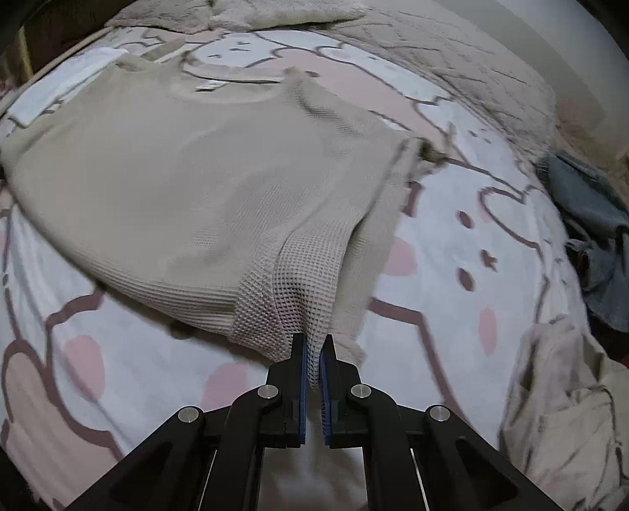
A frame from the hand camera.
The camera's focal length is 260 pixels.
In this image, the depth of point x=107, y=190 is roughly 0.17 m.
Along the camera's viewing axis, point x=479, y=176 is 0.30 m out.
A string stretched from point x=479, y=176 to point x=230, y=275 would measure 0.35 m.
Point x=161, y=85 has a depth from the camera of 0.26 m.
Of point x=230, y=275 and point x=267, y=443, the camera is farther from point x=230, y=275.
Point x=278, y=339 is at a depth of 0.12 m.
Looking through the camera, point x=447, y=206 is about 0.25 m away.
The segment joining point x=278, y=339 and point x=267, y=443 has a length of 0.06 m.
